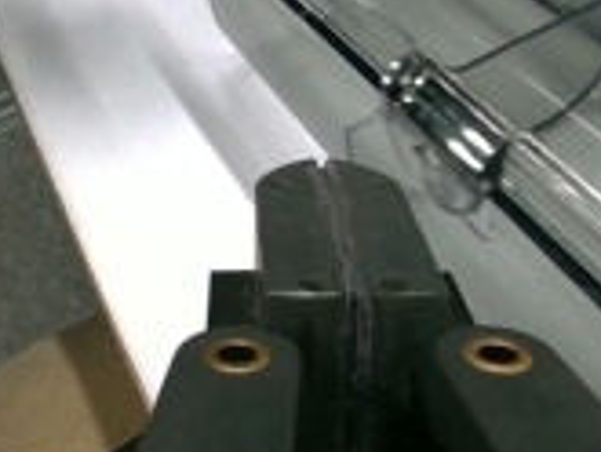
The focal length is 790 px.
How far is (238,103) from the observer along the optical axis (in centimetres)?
18.0

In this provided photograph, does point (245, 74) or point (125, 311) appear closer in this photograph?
point (125, 311)

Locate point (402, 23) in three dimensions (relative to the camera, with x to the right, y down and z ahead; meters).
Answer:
(0.024, -0.048, 0.188)

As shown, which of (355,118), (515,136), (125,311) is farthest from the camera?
(125,311)

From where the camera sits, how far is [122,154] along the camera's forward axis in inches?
6.85

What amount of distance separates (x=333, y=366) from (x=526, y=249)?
29 mm

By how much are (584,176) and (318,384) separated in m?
0.096

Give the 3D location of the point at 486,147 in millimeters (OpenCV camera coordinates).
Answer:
(22, -9, 95)

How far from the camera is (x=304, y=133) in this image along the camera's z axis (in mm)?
171

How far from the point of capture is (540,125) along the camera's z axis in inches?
6.34

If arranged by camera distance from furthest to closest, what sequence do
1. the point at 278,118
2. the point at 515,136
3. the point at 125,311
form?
the point at 278,118 → the point at 125,311 → the point at 515,136

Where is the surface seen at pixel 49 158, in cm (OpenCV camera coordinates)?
(-5.8, -1.6, 17.9)

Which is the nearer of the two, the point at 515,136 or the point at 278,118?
the point at 515,136

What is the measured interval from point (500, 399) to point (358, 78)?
0.055 m

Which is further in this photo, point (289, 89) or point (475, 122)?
point (289, 89)

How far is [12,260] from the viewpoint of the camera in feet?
3.133

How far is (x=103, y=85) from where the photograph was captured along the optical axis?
19.1cm

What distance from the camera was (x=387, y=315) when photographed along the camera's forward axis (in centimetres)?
7.4

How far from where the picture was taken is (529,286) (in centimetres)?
8.7

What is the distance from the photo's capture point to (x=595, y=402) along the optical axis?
0.063m

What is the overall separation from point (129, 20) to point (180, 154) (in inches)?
2.25

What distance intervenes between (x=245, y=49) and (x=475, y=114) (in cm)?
8.4

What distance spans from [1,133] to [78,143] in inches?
39.63
